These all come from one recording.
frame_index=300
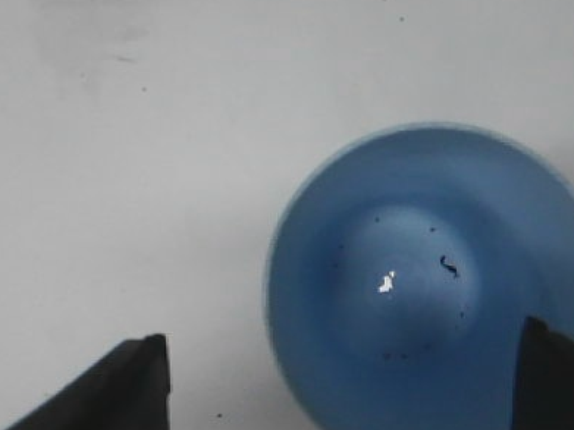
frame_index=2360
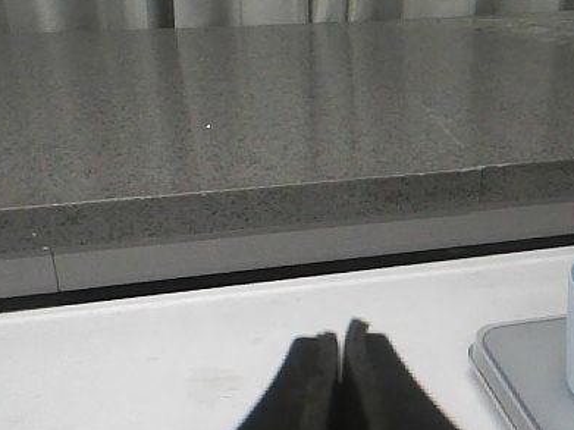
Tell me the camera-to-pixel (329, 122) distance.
747 millimeters
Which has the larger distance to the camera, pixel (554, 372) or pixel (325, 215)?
pixel (325, 215)
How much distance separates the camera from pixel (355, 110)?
777 millimeters
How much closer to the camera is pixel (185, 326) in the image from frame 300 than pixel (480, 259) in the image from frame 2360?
443 millimeters
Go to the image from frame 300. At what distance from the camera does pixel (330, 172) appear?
172 millimeters
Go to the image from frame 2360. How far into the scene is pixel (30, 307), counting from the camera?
647 millimeters
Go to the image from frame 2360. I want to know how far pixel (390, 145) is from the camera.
684 millimeters
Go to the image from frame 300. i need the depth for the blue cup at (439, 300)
231 millimeters
